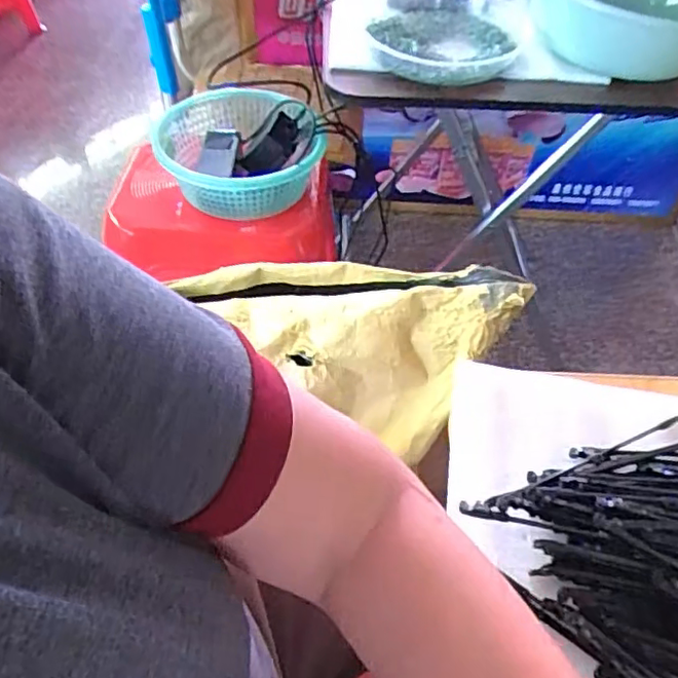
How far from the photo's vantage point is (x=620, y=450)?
16.97 inches

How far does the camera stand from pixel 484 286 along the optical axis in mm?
645

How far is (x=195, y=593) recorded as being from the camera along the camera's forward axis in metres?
0.235

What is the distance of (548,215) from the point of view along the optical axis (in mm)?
1714

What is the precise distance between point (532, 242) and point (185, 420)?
60.94 inches

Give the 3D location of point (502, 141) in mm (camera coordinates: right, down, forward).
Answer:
(398, -480, 1524)

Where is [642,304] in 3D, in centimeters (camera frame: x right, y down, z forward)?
(75.3, -8.5, 155.7)

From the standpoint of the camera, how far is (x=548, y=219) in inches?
67.65

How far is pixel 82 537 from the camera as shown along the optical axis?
0.657 ft

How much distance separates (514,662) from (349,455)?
10.6 centimetres

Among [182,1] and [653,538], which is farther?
[182,1]

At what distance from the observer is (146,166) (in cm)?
101.6

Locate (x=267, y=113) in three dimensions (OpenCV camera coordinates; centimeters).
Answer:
(-11.3, -35.5, 98.9)

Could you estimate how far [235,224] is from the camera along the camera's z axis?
906mm

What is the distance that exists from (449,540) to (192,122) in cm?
90.1

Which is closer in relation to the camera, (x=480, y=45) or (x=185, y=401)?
(x=185, y=401)

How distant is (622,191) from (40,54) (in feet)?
6.676

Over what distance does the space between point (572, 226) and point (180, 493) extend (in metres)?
1.694

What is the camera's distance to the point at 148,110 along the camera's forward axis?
6.922ft

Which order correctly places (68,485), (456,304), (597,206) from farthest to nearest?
1. (597,206)
2. (456,304)
3. (68,485)

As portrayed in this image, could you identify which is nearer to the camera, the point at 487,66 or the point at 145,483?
the point at 145,483

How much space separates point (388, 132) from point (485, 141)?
23.4 centimetres

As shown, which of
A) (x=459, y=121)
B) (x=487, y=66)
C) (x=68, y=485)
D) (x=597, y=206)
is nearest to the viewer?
(x=68, y=485)
